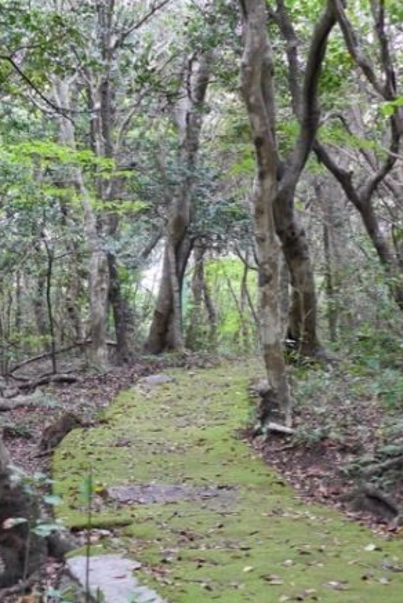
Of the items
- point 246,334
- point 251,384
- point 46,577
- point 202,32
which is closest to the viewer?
point 46,577

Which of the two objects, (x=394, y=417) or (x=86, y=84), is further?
(x=86, y=84)

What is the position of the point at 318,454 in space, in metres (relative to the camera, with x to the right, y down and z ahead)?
(1.16, 1.54, 8.56)

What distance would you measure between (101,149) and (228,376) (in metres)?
5.62

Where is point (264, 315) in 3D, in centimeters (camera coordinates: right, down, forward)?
(67, 16, 924)

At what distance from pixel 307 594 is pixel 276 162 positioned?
201 inches

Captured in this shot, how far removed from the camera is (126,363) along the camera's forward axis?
18.6m

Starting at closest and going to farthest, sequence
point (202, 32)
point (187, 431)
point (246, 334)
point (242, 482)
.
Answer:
1. point (242, 482)
2. point (187, 431)
3. point (202, 32)
4. point (246, 334)

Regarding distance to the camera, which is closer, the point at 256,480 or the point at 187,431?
the point at 256,480

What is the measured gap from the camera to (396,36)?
16.3 metres

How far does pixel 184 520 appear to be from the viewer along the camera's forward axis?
672cm

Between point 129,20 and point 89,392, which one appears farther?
point 129,20

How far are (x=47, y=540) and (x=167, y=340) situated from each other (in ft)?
45.3

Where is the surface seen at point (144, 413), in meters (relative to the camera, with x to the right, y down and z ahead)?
(-0.84, 1.63, 12.22)

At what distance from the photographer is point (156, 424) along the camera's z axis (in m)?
11.4

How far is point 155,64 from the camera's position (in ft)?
66.7

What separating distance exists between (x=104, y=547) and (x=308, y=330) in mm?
7405

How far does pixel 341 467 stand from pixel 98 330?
9.89 m

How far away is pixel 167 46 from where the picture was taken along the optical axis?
67.3ft

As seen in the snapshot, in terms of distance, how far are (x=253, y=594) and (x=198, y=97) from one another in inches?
589

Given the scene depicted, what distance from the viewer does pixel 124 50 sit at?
18768mm

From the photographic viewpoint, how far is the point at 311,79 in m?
10.2

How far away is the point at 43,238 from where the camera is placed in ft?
54.2
